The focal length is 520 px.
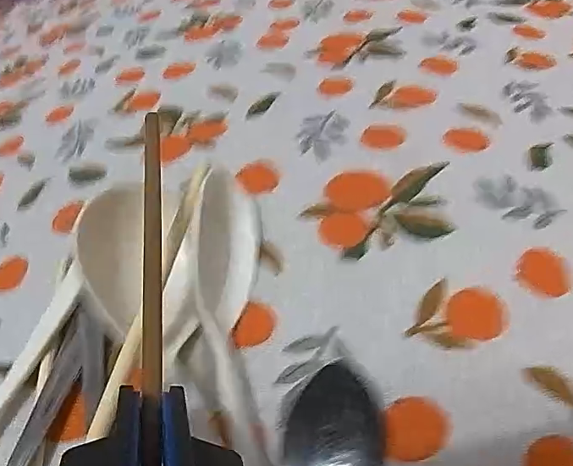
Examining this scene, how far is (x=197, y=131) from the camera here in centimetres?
26.1

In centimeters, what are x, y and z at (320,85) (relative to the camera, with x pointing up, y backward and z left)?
(7.8, -27.4, -2.1)

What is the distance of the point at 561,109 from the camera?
23.4cm

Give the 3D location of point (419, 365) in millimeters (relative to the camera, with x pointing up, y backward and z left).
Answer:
(-39, -155, -43)

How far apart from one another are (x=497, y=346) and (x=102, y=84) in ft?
0.94

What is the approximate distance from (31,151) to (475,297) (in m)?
0.25

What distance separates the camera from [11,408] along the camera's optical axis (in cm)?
16.0

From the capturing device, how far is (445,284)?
17.5 cm

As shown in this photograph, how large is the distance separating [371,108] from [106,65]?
0.659 ft

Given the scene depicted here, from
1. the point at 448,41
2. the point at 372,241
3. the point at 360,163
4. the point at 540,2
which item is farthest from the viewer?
the point at 540,2

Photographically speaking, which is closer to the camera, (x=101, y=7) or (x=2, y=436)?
(x=2, y=436)

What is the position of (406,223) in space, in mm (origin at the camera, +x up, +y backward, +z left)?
(4, -197, -46)

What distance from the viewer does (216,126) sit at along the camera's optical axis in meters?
0.26

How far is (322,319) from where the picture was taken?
0.17 meters

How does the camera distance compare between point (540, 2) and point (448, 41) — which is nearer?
point (448, 41)

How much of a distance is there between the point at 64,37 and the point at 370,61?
283mm

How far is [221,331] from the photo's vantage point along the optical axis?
0.558 ft

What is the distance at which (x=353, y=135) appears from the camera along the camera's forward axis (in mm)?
239

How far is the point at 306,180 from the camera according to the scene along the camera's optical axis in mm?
222

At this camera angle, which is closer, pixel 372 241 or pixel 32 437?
pixel 32 437

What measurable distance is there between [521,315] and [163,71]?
0.843 feet

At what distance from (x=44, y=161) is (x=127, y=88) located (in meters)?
0.08

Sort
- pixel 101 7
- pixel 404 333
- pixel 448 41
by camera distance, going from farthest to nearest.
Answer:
pixel 101 7 > pixel 448 41 > pixel 404 333
